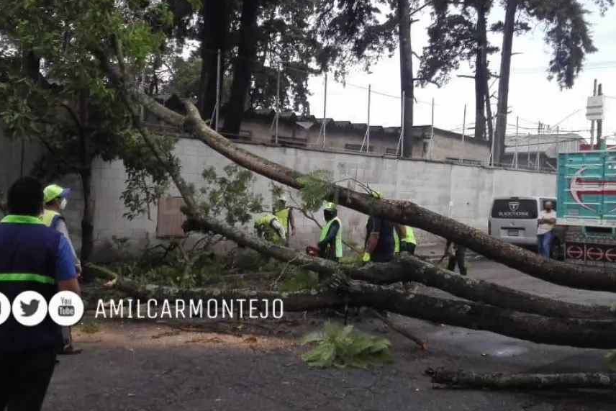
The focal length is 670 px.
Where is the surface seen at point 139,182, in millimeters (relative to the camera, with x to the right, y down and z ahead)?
(-2697, -371, 10683)

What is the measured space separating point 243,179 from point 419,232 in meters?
9.34

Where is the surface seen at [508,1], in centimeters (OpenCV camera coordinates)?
(774, -790, 2570)

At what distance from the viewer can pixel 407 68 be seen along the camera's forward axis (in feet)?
74.8

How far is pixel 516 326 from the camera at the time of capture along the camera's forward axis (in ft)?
19.4

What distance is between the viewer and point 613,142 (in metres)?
45.1

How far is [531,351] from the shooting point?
23.2ft

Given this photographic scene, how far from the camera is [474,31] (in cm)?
2816

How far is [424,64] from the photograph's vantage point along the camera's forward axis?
28669 mm

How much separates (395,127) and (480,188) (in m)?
4.63

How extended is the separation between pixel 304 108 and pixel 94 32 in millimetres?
8239

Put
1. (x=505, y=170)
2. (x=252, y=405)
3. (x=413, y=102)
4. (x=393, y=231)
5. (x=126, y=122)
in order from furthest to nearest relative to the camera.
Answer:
(x=505, y=170), (x=413, y=102), (x=126, y=122), (x=393, y=231), (x=252, y=405)

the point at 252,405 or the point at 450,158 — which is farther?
the point at 450,158

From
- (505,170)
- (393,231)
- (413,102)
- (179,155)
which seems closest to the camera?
(393,231)

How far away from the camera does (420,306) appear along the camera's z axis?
6.47 m

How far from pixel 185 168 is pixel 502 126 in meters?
14.3

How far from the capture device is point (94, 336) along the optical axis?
23.6ft

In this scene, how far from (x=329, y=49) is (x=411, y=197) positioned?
21.4 ft

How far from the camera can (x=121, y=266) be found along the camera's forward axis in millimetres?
10386

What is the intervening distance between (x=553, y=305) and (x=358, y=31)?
17469mm

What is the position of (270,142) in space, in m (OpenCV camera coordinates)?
(-0.84, -1.39, 14.80)

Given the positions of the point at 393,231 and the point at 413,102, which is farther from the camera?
the point at 413,102

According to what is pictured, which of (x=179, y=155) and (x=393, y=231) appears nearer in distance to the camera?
(x=393, y=231)
